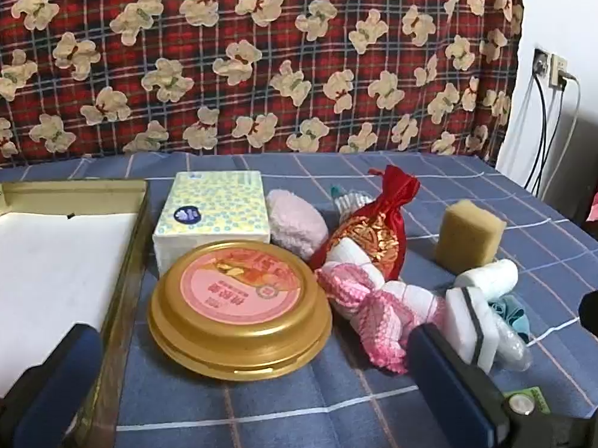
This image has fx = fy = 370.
For the round gold tin near (238,311) to get to the red pouch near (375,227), it must be dragged across the image to the right.
Carrying the dotted tissue pack to the red pouch means a horizontal move to the right in the frame.
Taking the tan sponge as reference, the pink fluffy cloth near (298,227) appears on the left side in the photo.
toward the round gold tin near (238,311), the camera-relative depth direction for the tan sponge: closer
Vertical direction in the photo, the round gold tin near (238,311) to the pink fluffy cloth near (298,227): up.
